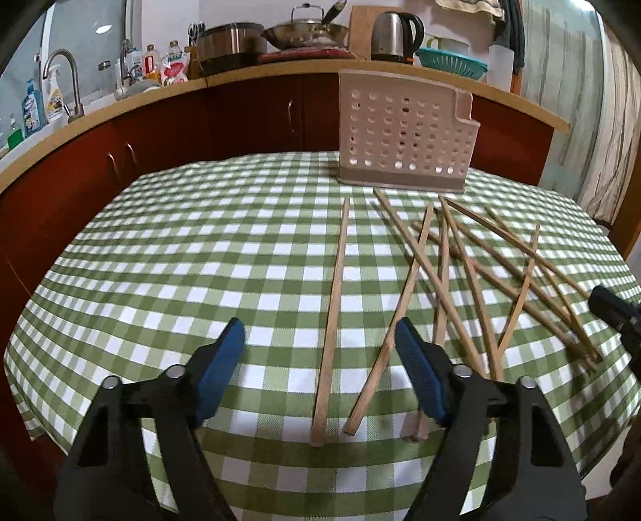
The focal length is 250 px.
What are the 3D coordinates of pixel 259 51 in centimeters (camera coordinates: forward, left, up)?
(71.1, 24.6, 83.2)

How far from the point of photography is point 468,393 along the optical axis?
0.060m

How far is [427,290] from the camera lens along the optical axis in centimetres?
17.6

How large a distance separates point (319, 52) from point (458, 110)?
58.1 cm

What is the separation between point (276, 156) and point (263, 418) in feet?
1.251

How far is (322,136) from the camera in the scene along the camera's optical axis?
0.661m

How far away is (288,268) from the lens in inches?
7.64

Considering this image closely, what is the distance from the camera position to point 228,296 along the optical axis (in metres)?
0.172

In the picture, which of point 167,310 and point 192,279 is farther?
point 192,279

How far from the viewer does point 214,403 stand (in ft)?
0.237

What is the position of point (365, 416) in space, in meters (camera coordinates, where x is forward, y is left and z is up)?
(0.111, -0.024, -0.084)

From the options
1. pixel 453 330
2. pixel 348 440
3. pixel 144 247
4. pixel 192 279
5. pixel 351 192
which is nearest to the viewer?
pixel 348 440

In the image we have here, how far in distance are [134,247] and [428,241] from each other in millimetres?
311

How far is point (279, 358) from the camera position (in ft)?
0.449

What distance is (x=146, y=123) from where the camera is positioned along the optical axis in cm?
48.0

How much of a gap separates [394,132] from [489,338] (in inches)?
9.31

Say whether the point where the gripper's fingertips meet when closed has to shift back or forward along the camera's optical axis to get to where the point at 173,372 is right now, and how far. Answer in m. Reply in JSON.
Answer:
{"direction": "back", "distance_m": 0.062}

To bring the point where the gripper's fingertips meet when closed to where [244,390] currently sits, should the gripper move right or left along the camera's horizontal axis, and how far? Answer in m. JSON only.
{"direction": "left", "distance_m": 0.043}

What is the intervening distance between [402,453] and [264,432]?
0.073 metres

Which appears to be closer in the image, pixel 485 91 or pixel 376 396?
pixel 376 396

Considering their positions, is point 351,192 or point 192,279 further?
point 351,192

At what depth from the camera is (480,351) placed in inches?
5.17

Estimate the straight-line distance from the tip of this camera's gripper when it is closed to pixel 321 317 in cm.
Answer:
3.0

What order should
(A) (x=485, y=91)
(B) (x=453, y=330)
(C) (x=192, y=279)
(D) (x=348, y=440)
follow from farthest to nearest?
(A) (x=485, y=91)
(C) (x=192, y=279)
(B) (x=453, y=330)
(D) (x=348, y=440)

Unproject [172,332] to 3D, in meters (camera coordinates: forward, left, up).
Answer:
(0.145, 0.104, -0.051)

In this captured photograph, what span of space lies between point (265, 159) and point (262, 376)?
0.351 m

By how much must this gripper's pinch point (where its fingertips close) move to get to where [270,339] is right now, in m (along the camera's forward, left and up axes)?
(0.016, 0.031, -0.016)
